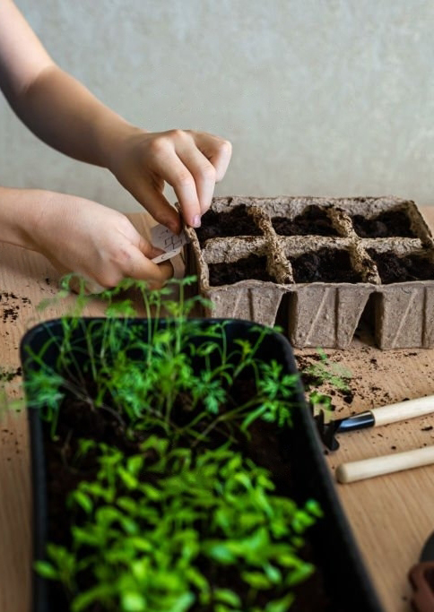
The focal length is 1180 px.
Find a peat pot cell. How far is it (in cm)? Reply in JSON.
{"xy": [325, 267], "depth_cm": 72.8}
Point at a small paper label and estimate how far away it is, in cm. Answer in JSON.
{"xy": [167, 242], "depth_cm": 75.6}
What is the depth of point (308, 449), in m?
0.564
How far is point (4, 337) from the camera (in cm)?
70.5
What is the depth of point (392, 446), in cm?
64.6
